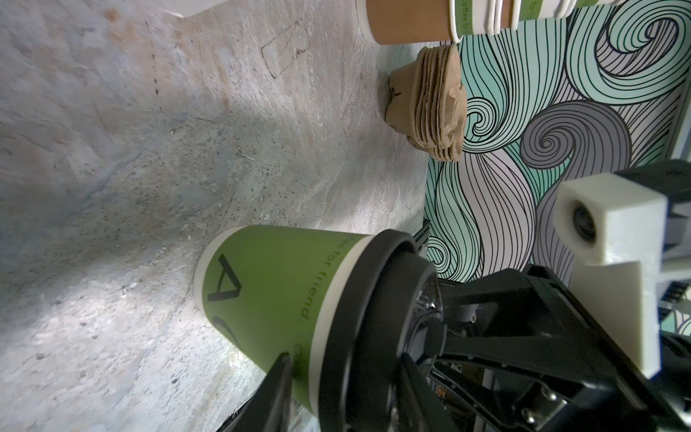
the spot at [85, 346] camera range: 10.6 cm
the spot at [524, 172] vs the olive-green cup at [265, 292] nearer camera: the olive-green cup at [265, 292]
the spot at [141, 262] depth value: 12.1 cm
the spot at [255, 42] range from camera: 16.1 cm
the spot at [629, 29] camera depth: 46.0 cm
the spot at [349, 335] depth value: 8.2 cm
true distance the olive-green cup at [265, 292] to the spot at [85, 346]: 8.1 cm
camera-to-spot at [171, 117] distance: 12.5 cm
